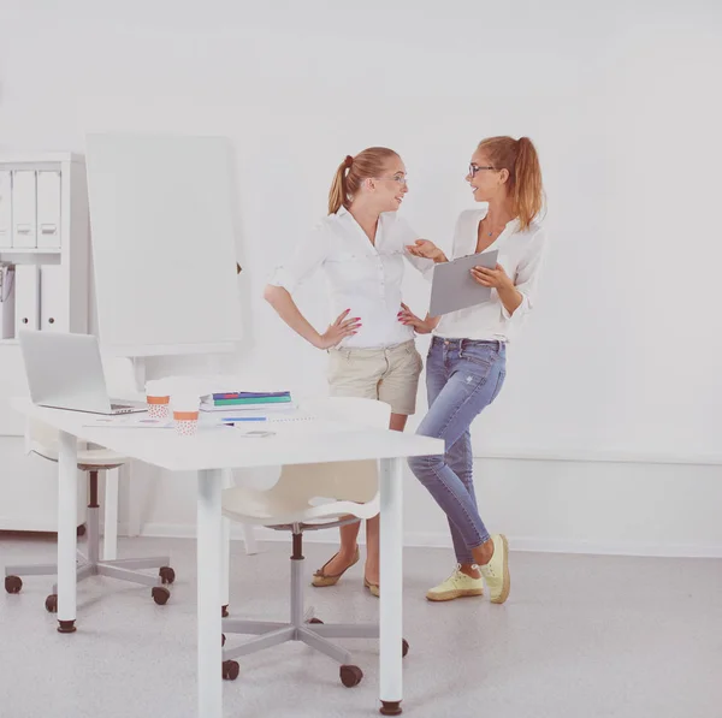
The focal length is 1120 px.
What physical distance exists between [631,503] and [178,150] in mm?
2446

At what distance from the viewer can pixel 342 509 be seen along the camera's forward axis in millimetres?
3074

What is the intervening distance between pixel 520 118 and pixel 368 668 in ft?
8.51

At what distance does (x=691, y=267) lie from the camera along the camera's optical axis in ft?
15.5

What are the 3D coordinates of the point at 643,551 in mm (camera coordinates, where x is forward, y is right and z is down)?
(4785, 1206, 823)

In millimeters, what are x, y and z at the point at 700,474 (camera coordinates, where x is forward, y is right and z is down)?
(4770, 1448, 492)

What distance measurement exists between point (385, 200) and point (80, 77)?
1861mm

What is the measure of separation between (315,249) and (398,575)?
1465mm

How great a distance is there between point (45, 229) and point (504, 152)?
6.82 feet

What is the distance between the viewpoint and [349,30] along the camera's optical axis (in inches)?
191

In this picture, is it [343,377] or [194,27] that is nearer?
[343,377]

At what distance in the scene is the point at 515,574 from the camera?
4379 mm

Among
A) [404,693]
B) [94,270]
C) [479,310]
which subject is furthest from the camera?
[94,270]

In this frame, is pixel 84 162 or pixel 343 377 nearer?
pixel 343 377

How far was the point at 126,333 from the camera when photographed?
4.64 m

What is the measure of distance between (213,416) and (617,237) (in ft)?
7.63

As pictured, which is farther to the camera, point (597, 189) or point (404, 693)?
point (597, 189)

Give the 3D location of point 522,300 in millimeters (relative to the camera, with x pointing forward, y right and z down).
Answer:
(3658, 529, -193)

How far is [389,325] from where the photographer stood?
12.7 ft

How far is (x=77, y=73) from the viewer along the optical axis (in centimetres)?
498

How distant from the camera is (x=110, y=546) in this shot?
4.33 metres

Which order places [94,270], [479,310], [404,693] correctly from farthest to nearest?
1. [94,270]
2. [479,310]
3. [404,693]

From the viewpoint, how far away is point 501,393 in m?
4.82
